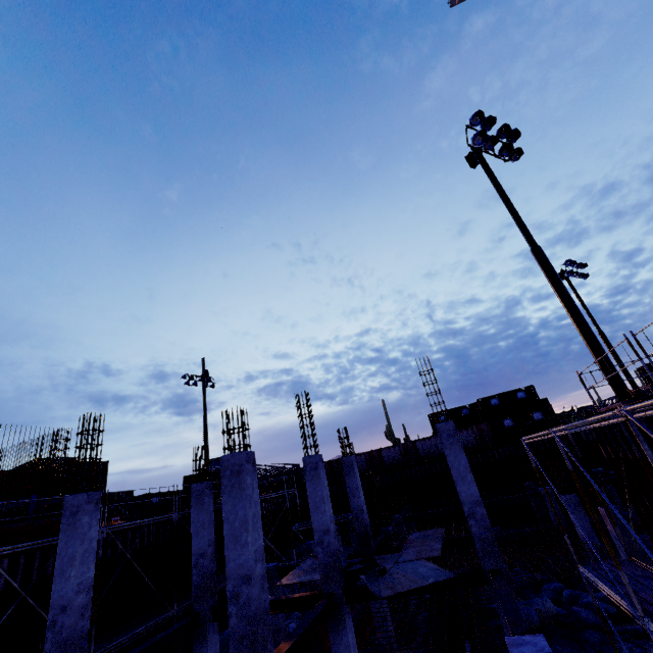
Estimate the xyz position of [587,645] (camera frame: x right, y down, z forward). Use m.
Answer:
(9.26, 11.32, 11.59)

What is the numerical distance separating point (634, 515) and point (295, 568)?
871 inches

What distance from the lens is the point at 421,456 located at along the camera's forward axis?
35312 millimetres

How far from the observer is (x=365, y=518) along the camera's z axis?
50.1ft

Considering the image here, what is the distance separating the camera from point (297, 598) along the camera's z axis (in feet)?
35.7

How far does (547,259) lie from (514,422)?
91.8 ft

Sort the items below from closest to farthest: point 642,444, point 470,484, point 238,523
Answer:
point 642,444
point 238,523
point 470,484

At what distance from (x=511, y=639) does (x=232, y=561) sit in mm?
5301

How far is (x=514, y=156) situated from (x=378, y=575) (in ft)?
56.2

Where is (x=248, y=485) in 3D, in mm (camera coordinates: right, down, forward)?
(-1806, 3671, 7555)

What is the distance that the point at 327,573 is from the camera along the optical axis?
1062 centimetres

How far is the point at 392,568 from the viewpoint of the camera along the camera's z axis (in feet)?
37.5

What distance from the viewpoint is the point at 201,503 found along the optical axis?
1290 cm

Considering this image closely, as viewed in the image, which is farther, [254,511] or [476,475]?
[476,475]

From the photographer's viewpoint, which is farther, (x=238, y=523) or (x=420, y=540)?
(x=420, y=540)

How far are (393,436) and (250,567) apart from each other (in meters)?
43.9

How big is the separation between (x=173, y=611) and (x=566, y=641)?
52.7ft

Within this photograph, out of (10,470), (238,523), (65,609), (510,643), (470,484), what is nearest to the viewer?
(510,643)

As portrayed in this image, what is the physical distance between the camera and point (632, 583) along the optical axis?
855 centimetres

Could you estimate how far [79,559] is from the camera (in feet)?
27.2

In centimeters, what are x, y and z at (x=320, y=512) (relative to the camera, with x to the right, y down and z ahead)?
(-19, 647, 1134)

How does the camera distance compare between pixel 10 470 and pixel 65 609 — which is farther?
pixel 10 470

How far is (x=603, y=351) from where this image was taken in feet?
32.3
